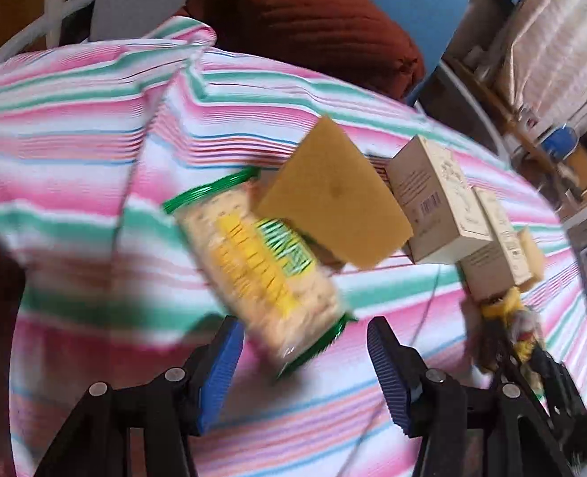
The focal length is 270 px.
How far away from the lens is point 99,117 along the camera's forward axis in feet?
0.51

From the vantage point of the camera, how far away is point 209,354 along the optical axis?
0.09 m

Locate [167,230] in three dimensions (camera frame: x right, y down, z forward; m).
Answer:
(-0.062, -0.005, 0.124)

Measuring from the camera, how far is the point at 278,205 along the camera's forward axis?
0.14 metres

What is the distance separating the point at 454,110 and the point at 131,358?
103.4 cm

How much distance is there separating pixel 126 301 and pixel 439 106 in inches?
45.25

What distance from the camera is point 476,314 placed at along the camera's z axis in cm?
19.8

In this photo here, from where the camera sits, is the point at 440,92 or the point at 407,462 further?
the point at 440,92

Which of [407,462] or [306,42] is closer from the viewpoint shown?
[407,462]

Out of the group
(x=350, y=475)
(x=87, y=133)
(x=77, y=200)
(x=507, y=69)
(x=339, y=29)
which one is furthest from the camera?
(x=507, y=69)

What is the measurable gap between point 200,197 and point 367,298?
0.12m

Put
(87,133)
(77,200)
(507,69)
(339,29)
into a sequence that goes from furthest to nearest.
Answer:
(507,69) → (339,29) → (87,133) → (77,200)

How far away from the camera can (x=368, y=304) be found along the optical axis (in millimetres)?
162

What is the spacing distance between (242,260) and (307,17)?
1.409 feet

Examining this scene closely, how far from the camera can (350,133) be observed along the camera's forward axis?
23.9cm

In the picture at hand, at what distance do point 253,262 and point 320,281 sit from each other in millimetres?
34

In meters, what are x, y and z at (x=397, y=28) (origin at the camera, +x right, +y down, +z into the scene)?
(0.184, -0.386, 0.363)

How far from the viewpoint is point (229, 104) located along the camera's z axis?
19.9 centimetres

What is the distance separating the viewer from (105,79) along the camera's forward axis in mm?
175

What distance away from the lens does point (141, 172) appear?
12.2cm

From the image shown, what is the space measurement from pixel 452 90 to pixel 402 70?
0.45 meters

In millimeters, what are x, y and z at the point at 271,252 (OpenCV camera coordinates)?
(-11, 7, 131)

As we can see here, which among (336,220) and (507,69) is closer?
(336,220)
